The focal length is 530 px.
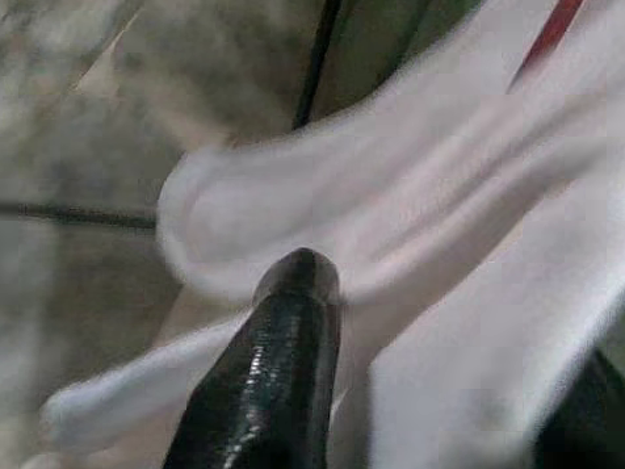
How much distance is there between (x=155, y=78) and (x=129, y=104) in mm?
67

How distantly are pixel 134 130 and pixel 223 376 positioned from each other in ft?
2.858

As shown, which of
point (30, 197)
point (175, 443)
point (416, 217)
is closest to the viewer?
point (175, 443)

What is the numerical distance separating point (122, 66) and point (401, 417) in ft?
3.108

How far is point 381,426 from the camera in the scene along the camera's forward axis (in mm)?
72

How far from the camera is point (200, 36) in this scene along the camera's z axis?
96.6 centimetres

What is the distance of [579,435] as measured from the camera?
55 mm

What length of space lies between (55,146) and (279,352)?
2.913 ft

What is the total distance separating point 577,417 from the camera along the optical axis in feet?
0.182

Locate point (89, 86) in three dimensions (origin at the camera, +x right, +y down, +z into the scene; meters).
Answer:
(-0.357, -0.239, 0.884)

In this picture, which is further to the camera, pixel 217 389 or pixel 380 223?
pixel 380 223

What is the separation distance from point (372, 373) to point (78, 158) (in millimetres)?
861

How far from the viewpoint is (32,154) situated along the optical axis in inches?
33.14

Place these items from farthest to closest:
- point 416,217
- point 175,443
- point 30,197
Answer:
point 30,197, point 416,217, point 175,443

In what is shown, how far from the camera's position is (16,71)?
871 millimetres

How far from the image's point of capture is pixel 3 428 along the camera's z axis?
649mm

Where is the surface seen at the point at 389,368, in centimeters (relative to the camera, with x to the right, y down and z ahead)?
(1.1, 2.0, 7.8)

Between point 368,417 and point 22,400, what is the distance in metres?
0.712

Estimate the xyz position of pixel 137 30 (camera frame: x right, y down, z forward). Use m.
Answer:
(-0.300, -0.350, 0.938)

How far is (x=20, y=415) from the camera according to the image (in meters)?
0.659

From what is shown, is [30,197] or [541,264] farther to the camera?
[30,197]

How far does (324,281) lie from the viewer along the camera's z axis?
3.12 inches

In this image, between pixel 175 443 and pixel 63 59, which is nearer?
pixel 175 443
